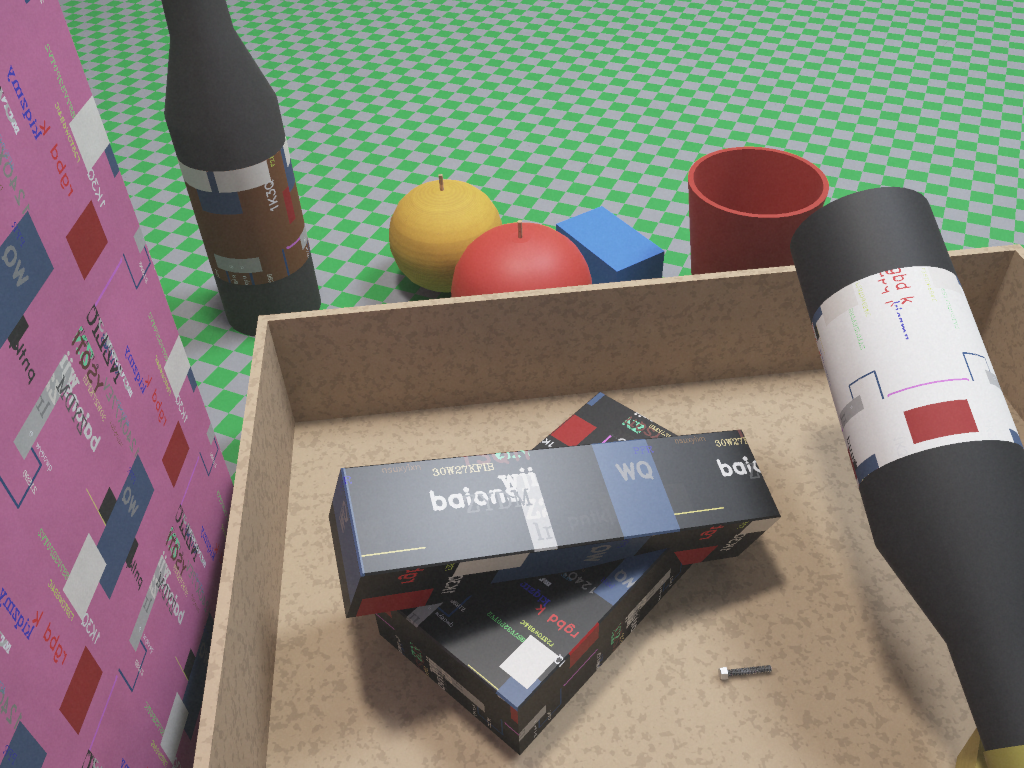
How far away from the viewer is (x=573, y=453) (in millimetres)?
381

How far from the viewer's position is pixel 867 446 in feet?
1.14

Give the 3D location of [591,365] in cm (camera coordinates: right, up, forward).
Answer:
(4.4, 1.0, 50.0)

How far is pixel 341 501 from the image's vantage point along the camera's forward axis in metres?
0.35

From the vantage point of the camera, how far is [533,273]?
19.24 inches

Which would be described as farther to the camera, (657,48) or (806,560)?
(657,48)

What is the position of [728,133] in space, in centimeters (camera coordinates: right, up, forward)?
(17.5, 20.3, 73.7)

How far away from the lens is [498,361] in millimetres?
491

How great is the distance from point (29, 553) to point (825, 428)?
0.39 m

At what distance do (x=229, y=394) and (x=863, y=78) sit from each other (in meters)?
0.61

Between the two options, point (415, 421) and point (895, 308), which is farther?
point (415, 421)

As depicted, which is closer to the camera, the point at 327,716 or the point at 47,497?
the point at 47,497

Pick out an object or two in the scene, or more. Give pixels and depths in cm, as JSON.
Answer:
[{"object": "cup", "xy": [752, 193], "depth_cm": 55.4}, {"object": "box", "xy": [539, 515], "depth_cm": 35.9}]

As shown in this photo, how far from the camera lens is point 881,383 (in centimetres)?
34.5

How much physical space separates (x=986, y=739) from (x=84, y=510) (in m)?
0.30

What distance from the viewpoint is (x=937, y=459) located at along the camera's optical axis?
32.4 cm

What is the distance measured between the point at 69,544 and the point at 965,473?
11.41 inches

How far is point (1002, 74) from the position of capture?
80.1cm
